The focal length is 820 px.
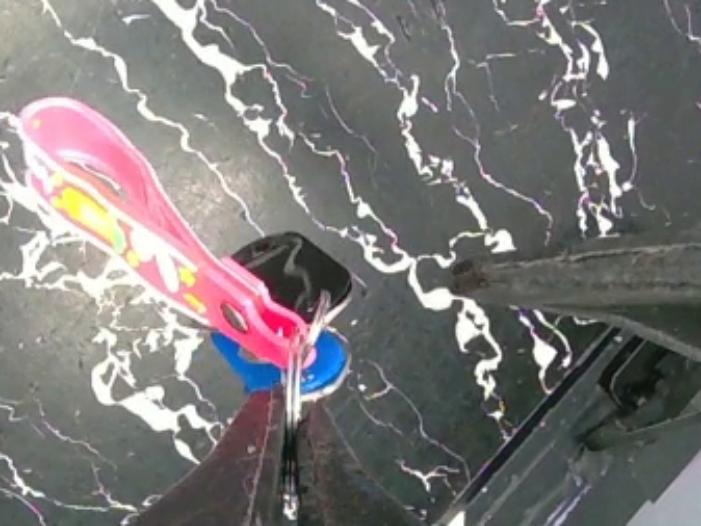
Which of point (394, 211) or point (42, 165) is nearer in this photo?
point (42, 165)

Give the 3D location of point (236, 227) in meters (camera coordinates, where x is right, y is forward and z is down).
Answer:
(-0.053, 0.379, -0.016)

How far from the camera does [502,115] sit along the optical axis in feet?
1.453

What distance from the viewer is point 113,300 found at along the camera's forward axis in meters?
0.356

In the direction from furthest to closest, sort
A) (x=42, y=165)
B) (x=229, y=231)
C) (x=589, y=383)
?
1. (x=589, y=383)
2. (x=229, y=231)
3. (x=42, y=165)

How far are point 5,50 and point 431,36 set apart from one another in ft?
0.664

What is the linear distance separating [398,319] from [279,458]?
331 millimetres

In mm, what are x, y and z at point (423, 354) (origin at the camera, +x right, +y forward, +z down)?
(39, 447, 50)

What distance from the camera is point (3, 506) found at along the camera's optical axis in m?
0.348

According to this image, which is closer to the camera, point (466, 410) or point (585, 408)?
point (466, 410)

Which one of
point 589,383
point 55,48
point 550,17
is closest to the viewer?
point 55,48

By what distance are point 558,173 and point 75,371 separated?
28.2 centimetres

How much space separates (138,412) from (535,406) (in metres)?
0.243

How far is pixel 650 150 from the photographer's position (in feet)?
1.644

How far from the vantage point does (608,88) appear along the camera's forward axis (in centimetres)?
47.5

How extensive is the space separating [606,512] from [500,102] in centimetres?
28.4

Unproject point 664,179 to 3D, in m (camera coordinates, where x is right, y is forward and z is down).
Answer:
(0.191, 0.512, -0.050)

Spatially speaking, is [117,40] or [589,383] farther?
[589,383]

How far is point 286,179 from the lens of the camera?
1.270 ft

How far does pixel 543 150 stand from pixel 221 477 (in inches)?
15.60

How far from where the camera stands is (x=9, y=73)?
31.9 cm

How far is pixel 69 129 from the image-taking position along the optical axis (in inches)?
7.31

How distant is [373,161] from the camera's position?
1.340 feet
